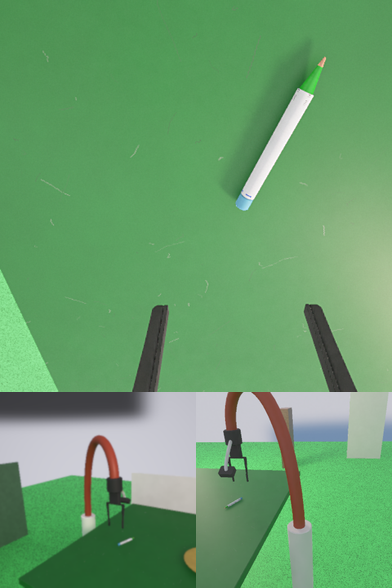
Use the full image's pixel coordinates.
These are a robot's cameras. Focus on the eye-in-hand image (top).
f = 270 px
how do i move the hand so it points straight at the pen at pixel (279, 138), left/right and up/down
A) left by 3.1 cm, then up by 5.1 cm B) left by 3.1 cm, then down by 5.1 cm C) right by 3.1 cm, then down by 5.1 cm D) right by 3.1 cm, then up by 5.1 cm

D) right by 3.1 cm, then up by 5.1 cm

Would the hand remain short of the pen at pixel (279, 138) following a 5 cm forward move along its axis?
A) Yes B) No

A) Yes

